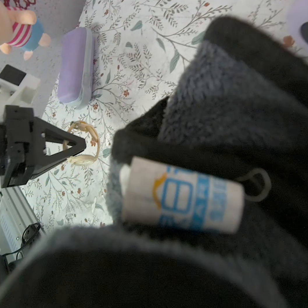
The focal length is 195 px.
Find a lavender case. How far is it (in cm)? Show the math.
Position in the image: (75, 65)
Endpoints: (73, 106), (81, 27)
Size in the image = sqrt((81 - 73)^2 + (106 - 27)^2) = 79 px
Real size: about 17.5 cm
Depth = focal length * real size / size in the image = 195 * 17.5 / 79 = 43.2 cm
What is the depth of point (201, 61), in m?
0.064
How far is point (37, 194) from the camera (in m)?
0.515
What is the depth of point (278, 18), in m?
0.268
